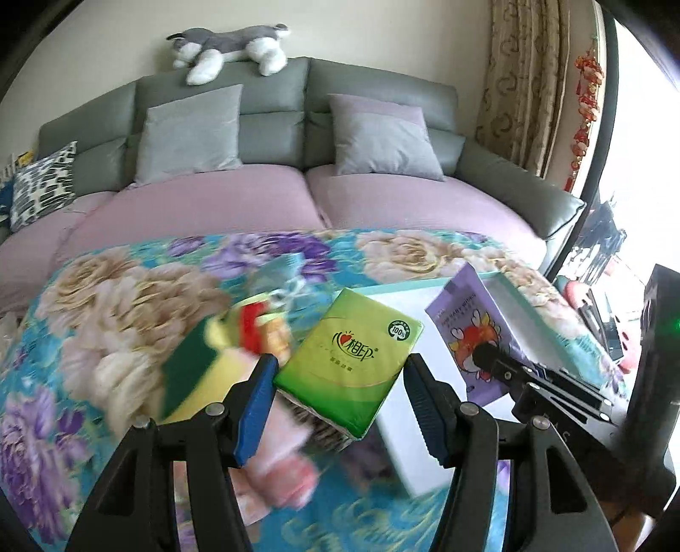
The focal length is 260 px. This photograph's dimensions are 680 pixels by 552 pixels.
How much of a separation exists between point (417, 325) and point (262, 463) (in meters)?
0.14

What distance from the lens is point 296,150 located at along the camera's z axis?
0.90m

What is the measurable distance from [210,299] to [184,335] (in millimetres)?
67

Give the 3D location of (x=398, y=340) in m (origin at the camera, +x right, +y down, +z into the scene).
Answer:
(0.027, 0.022, 0.117)

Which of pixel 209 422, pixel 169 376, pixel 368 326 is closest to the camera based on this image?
pixel 209 422

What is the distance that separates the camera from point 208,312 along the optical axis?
29.1 cm

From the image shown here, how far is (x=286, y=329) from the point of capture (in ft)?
0.84

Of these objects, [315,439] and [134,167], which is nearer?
[315,439]

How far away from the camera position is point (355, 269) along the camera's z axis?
0.39 m

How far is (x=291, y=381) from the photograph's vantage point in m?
0.10

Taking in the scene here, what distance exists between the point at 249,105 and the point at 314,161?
366 millimetres

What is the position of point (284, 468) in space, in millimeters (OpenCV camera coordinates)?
(-37, 120, 146)

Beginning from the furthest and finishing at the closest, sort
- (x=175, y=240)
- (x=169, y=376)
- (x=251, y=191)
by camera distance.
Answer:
1. (x=251, y=191)
2. (x=175, y=240)
3. (x=169, y=376)

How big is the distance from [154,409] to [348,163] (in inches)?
32.29

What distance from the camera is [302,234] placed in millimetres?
457

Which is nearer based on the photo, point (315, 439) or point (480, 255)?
point (315, 439)

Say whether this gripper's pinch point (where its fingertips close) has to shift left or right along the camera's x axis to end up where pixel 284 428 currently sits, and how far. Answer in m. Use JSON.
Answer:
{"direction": "left", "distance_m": 0.039}

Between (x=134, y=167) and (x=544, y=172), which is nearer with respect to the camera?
(x=134, y=167)

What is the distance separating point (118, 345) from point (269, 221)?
1.194ft

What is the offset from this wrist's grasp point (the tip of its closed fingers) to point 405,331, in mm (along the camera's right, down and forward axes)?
(32, -16, -11)

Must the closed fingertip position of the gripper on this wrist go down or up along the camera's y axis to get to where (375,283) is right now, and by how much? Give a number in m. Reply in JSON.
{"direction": "up", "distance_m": 0.048}

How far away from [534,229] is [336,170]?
74.0 cm

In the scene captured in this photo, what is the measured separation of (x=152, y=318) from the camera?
0.27 m

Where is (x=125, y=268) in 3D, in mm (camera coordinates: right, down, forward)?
(-356, -40, 326)

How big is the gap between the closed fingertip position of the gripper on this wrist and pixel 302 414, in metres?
0.09

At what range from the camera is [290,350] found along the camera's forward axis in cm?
24.3

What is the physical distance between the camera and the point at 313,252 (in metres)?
0.41
